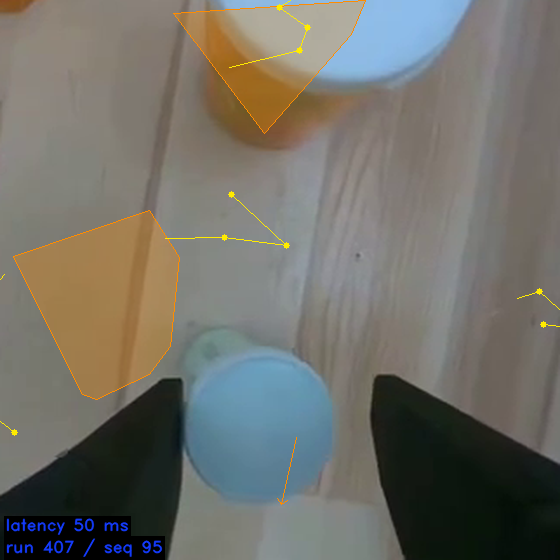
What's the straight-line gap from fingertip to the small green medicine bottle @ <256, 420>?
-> 16mm
